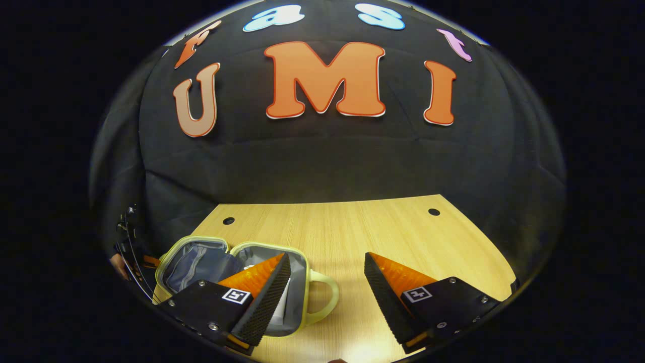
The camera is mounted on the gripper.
How far do you reckon the suitcase located at column 201, row 259 is from the bench located at column 363, row 227?
a) 74.9 cm b) 52.9 cm c) 149.7 cm d) 105.9 cm
b

what is distance of the bench located at column 363, row 227 to the camera
a) 51.7 cm b) 74.1 cm
a

What is the Euclidean distance between pixel column 395, row 290 and pixel column 443, row 276?
a) 22.2 cm b) 39.4 cm
b

Tell me how far into the scene pixel column 328, row 219 sits, measured from the camera.
a) 25.9 cm b) 56.7 cm
b

Estimate the distance from the camera to the suitcase located at column 201, row 259.
a) 20.3 cm b) 13.0 cm c) 49.0 cm d) 31.5 cm
d

Tell me how far it is between pixel column 392, row 109 and pixel column 383, row 239.
a) 46.1 cm b) 24.1 cm c) 88.5 cm
a

